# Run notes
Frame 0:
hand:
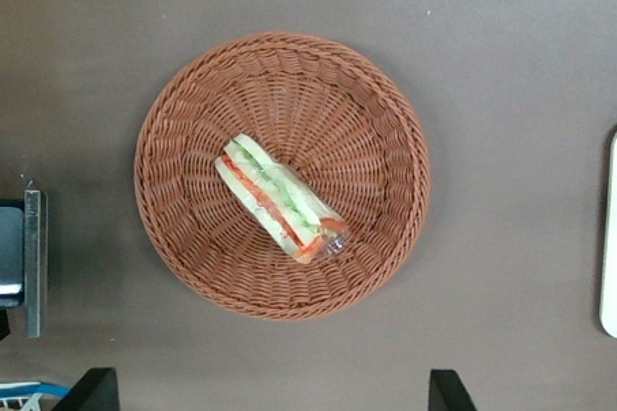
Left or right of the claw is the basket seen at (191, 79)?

left

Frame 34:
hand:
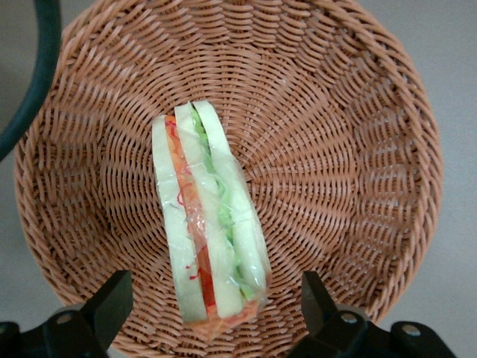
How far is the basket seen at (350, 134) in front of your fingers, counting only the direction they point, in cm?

7.9

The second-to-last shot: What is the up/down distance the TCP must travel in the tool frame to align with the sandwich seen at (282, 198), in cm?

up by 0.8

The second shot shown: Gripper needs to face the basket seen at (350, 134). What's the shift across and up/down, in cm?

right by 10.0 / up by 7.9

